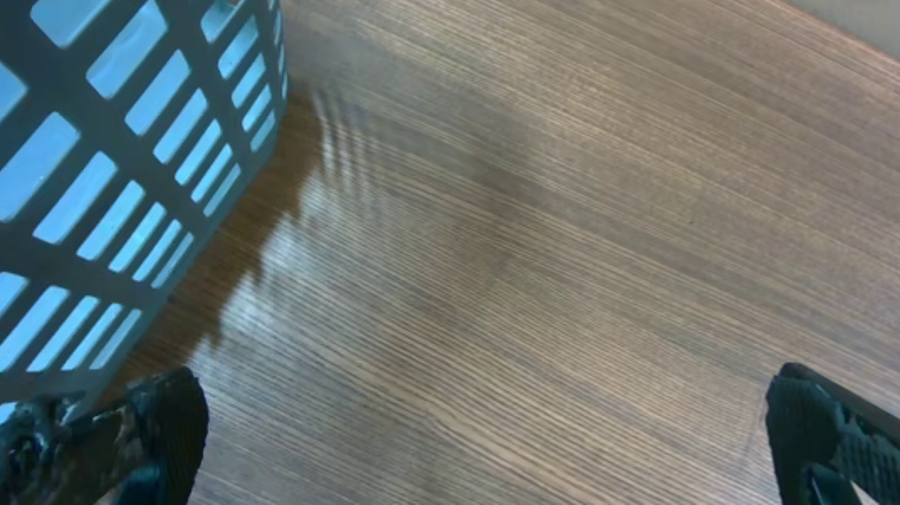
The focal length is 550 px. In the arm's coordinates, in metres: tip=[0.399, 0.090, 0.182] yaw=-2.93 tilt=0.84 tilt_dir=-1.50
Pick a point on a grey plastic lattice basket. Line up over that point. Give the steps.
Grey plastic lattice basket: pixel (121, 78)
Going straight down, the gripper lands at: (429, 408)
Offset right in the picture: about -0.093 m
Offset up in the picture: about 0.079 m
Picture right, in the arm's axes = (cos(yaw), sin(yaw)) = (cos(-2.93), sin(-2.93)) = (-0.978, -0.210)
Picture up, in the arm's axes = (-sin(yaw), cos(yaw)) = (0.210, -0.978)
Move = offset right * picture right + offset up * picture up = -0.093 * (-0.978, -0.210) + 0.079 * (0.210, -0.978) = (0.108, -0.058) m
Target = tip + move = (0.399, 0.090) + (0.108, -0.058) = (0.507, 0.032) m
Length of the move = sqrt(0.108^2 + (-0.058)^2) = 0.123 m
Lined up before moving (within 0.02 m)? 0.123 >= 0.02, so no
